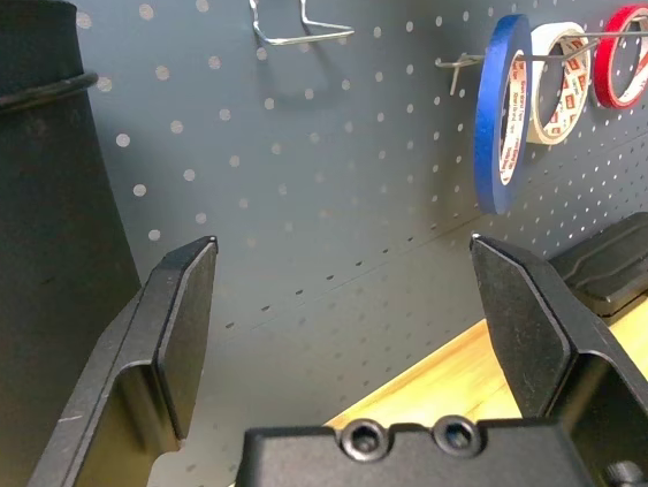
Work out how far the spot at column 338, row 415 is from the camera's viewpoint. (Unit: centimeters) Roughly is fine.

35 cm.

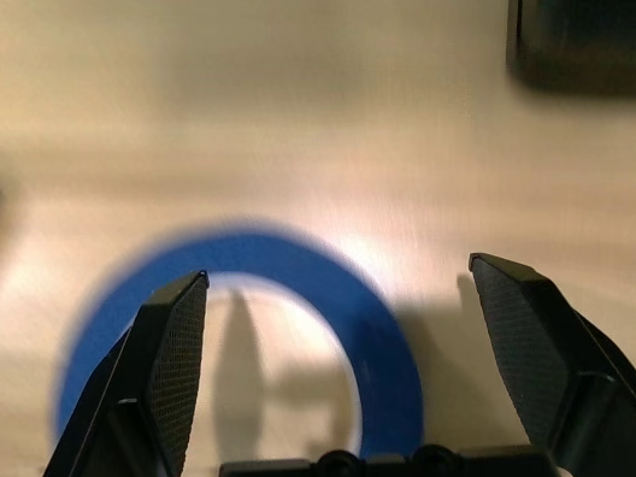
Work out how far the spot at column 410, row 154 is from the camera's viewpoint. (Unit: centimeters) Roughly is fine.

19 cm.

